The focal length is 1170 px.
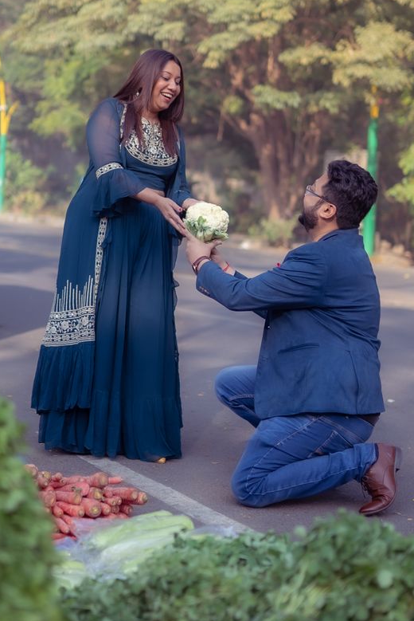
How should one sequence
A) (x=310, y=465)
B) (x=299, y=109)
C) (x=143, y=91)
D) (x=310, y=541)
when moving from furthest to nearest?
(x=299, y=109)
(x=143, y=91)
(x=310, y=465)
(x=310, y=541)

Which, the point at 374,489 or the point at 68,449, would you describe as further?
the point at 68,449

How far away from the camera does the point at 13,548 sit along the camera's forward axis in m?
2.21

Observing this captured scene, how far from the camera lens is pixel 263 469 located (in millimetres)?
5547

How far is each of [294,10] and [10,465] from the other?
24.7 m

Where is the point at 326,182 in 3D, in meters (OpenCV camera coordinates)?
(0.57, -0.62, 5.62)

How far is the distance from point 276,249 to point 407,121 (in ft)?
17.4

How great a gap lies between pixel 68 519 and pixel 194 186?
37871 millimetres

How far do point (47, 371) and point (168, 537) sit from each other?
217cm

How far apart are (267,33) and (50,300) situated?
12.2 meters

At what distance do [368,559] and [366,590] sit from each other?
7 centimetres

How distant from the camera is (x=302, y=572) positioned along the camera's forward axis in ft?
9.60

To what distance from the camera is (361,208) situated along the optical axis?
5.56 meters

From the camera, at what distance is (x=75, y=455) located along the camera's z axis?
6.59 metres

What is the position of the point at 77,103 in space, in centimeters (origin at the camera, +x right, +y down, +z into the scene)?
(-477, -762, 4247)

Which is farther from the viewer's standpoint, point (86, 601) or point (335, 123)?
point (335, 123)

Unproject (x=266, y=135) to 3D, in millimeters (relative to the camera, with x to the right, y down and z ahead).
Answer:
(1583, -4641, 30895)

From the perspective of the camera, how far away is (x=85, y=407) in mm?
6496

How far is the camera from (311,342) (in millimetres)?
5591

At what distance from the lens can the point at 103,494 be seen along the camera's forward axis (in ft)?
17.6

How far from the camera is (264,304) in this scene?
18.2ft

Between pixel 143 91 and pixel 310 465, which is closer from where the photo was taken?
pixel 310 465

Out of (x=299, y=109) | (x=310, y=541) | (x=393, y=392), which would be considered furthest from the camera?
(x=299, y=109)
